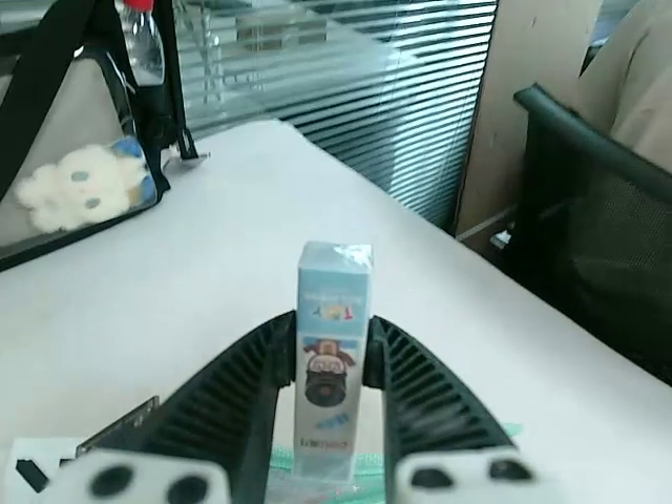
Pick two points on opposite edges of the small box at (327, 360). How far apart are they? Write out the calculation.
True size ≈ 1.8 cm
Edge pixels: (296, 359), (363, 363)
Size in pixels = √((363 − 296)² + (363 − 359)²) = 67 px
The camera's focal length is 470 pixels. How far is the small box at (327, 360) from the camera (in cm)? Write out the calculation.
Depth = focal length × true size ÷ size in pixels = 470 × 1.8 ÷ 67 = 12.6 cm
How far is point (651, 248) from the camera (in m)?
0.527
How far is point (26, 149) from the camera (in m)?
0.472
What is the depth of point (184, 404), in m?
0.092
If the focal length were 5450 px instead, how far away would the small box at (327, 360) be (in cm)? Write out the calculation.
Depth = focal length × true size ÷ size in pixels = 5450 × 1.8 ÷ 67 = 146.4 cm
